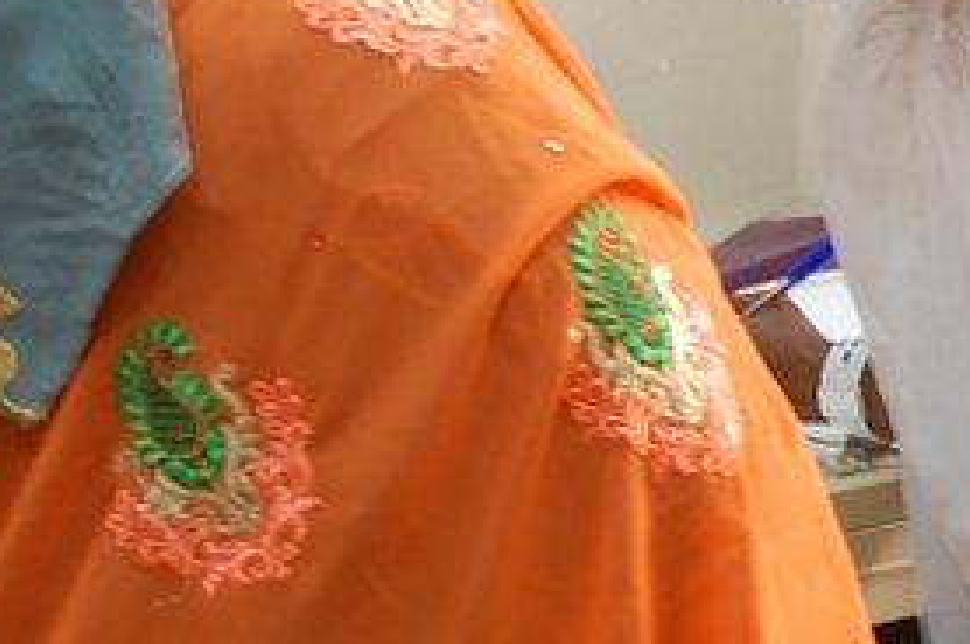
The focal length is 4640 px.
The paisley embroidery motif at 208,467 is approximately 0.1 meters in width.
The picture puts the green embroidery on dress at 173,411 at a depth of 1.9 meters.
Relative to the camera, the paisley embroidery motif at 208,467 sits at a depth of 1.9 meters.
